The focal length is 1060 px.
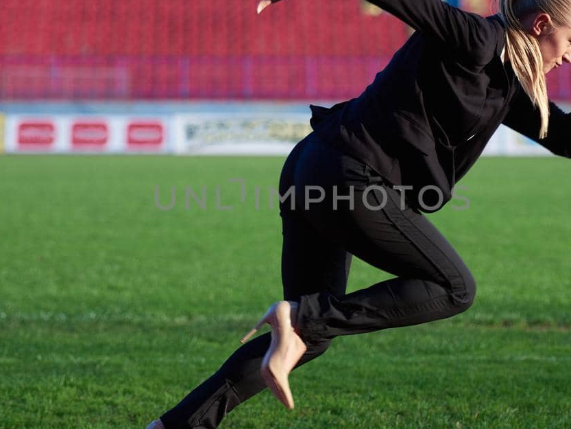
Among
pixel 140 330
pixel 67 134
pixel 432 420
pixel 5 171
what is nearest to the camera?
pixel 432 420

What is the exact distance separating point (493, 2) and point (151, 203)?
13.4 metres

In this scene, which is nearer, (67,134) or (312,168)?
(312,168)

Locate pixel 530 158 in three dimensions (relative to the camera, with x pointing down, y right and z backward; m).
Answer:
(-1.51, 6.66, -28.46)

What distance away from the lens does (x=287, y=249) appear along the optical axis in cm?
369

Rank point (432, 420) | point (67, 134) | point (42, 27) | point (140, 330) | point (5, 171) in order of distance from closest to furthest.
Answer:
point (432, 420) → point (140, 330) → point (5, 171) → point (67, 134) → point (42, 27)

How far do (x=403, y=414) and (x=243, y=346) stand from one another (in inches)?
61.8

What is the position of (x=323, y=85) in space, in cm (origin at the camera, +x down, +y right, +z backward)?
(-421, 123, -3441)

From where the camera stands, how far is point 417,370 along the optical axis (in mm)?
6190

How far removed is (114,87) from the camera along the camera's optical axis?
33.0 meters

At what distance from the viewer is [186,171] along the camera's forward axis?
73.5 ft

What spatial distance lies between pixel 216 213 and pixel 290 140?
1397 cm

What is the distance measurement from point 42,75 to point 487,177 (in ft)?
52.2

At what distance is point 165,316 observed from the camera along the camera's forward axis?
836 cm

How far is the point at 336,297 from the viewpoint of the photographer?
11.4 ft

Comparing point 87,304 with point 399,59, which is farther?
point 87,304

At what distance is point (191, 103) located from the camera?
32.6 meters

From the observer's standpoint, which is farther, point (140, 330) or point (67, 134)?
point (67, 134)

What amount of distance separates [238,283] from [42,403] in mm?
4545

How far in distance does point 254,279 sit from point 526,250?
137 inches

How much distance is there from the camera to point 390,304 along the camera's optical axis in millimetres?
3411

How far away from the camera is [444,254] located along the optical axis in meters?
3.48

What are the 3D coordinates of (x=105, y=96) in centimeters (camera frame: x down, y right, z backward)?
(-368, -562, -3295)
